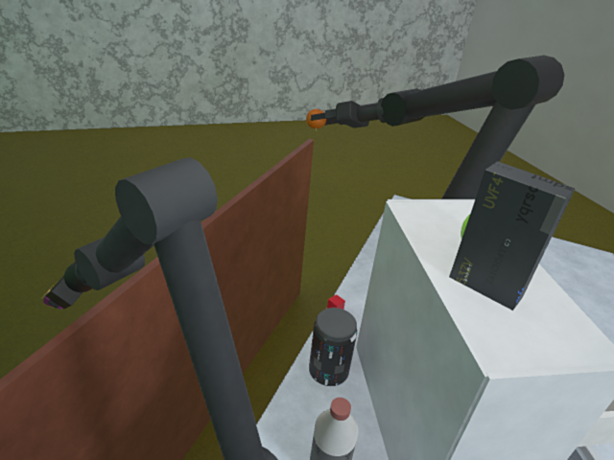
### What is the distance between the spot at pixel <318, 215> and the box near <508, 232>, measured point to point in millimeters? Roughly is fine. Just the number.
2151

### What's the depth of the box near <508, 232> in this frame in millimeters? Roughly is fine. Just the number.
504

### Say the depth of the spot at pixel <515, 169>. Measure in millimeters. Roughly is fine. Just the number.
502

### Along the viewing direction, how far away is the bottle near <335, 432> in millimeters? Roughly is fine. Just the number.
629

### What depth would a depth sensor at the camera report for the jar near <332, 346> in millimeters? Roughly is fine. Just the number.
798

### Please verify whether the lens is less than 600mm from the spot at pixel <333, 339>. (Y/N)
N.

### Give an estimate of the distance between the jar near <332, 346> and the bottle near <335, 432>. Measure in millimeters. Roughly is fine. Just the number.
187

### Of the spot at pixel <36, 291> and the spot at pixel <505, 436>, which has the smaller depth?
spot at pixel <505, 436>

